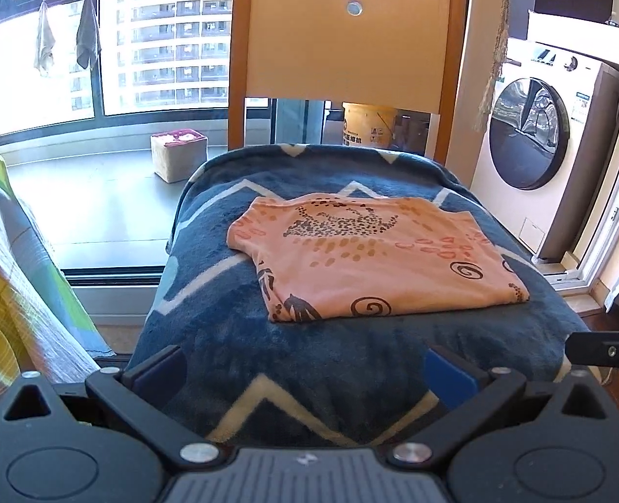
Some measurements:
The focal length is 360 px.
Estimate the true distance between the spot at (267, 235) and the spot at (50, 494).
34.4 cm
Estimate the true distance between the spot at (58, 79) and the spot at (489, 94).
224.6 cm
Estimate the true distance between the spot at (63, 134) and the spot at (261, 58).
207.1 cm
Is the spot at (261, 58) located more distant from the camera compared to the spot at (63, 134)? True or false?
False
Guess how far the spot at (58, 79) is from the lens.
164.4 cm
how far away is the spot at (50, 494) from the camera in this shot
3.9 cm
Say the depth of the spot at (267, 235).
37.8 cm
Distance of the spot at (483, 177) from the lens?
158.7 cm
